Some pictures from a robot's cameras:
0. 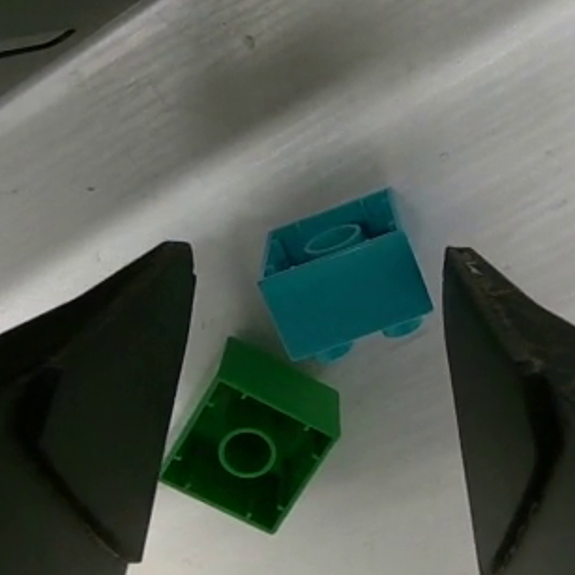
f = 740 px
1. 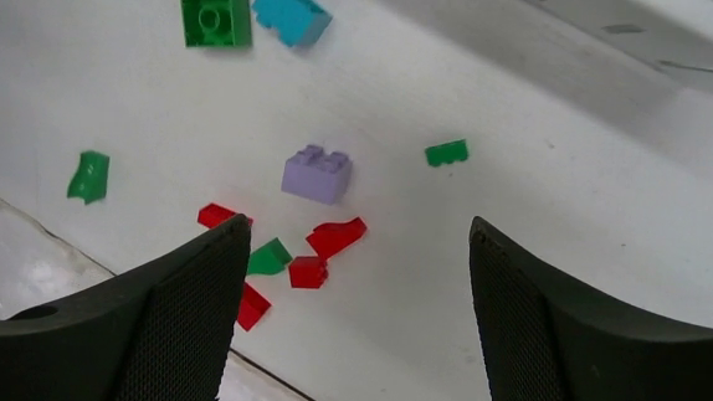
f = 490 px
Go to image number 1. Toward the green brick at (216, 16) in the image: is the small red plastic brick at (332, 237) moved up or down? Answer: Up
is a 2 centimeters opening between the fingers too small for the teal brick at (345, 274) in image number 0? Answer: Yep
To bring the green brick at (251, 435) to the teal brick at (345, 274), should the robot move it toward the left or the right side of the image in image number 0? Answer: Right
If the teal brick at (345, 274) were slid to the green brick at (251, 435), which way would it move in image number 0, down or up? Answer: Down
